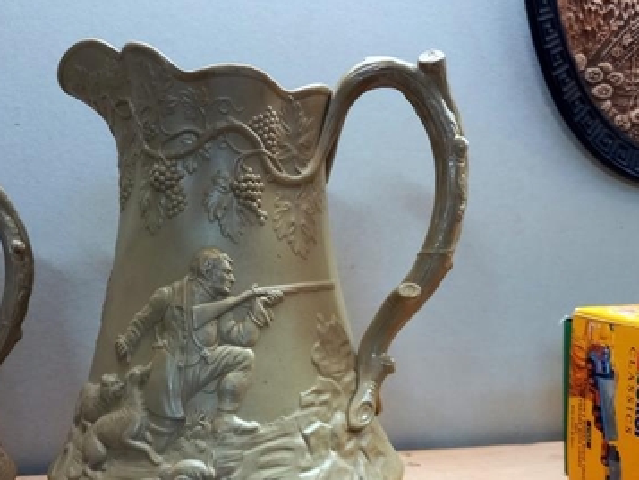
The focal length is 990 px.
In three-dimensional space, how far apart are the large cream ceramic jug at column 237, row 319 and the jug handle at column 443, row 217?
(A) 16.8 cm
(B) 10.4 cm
B
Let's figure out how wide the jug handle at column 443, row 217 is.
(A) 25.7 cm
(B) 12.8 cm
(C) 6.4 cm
C
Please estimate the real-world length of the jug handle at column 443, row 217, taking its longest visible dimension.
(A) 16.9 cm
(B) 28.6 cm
A
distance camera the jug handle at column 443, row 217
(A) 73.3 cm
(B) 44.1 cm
B
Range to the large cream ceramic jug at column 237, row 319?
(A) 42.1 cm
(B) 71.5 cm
A
